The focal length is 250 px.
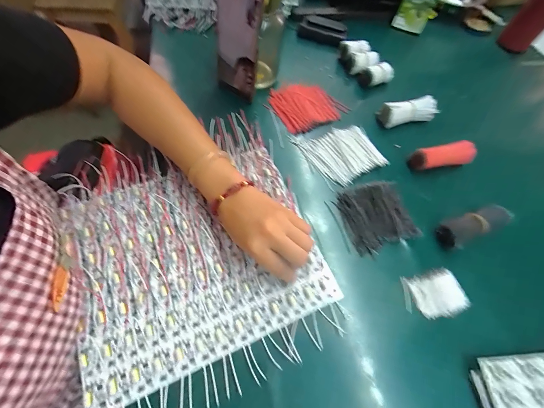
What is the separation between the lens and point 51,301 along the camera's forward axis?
220 millimetres

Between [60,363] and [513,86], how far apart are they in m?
0.893

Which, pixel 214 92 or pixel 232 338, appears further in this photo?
pixel 214 92

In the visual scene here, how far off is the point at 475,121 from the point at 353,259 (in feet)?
1.767

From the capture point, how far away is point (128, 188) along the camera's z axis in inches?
13.66

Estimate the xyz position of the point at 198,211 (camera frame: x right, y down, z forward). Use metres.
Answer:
(-0.099, 0.010, 0.342)

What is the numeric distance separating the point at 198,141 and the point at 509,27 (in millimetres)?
658

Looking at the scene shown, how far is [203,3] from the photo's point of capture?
0.510m

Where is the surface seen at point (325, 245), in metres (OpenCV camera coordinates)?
(0.084, 0.064, 0.394)

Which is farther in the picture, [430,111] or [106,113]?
[106,113]

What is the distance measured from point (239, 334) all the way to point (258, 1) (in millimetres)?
399

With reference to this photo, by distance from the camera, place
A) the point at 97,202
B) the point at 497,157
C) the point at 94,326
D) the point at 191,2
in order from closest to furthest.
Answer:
1. the point at 94,326
2. the point at 97,202
3. the point at 191,2
4. the point at 497,157

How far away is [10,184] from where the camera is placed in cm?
20.9

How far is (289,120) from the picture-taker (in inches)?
16.99

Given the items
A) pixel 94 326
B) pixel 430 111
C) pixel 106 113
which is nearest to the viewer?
pixel 94 326

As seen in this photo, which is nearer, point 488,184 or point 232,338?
point 232,338

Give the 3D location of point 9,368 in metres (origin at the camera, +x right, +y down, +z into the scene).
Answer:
(-0.190, 0.119, 0.184)

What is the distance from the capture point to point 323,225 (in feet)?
1.261

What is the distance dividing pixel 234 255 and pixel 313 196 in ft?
0.481

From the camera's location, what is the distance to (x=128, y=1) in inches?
44.27

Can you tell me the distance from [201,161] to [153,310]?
0.596 feet

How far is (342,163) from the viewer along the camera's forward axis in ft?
1.300

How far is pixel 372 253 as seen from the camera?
0.346 meters
